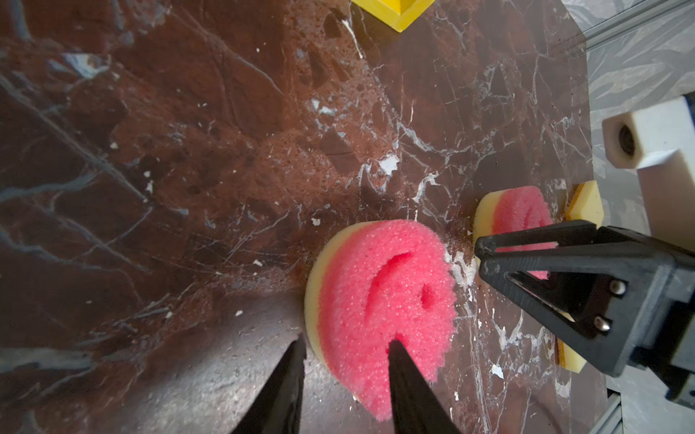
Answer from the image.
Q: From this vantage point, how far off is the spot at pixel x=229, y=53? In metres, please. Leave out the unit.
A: 0.135
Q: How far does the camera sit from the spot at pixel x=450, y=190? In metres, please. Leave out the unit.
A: 0.236
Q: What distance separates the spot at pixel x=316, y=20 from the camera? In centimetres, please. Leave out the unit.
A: 16.7
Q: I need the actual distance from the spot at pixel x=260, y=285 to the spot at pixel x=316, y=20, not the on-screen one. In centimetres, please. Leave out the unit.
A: 16.7
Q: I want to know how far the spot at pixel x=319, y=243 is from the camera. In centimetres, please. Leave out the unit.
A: 15.8
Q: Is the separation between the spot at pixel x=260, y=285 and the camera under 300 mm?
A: Yes
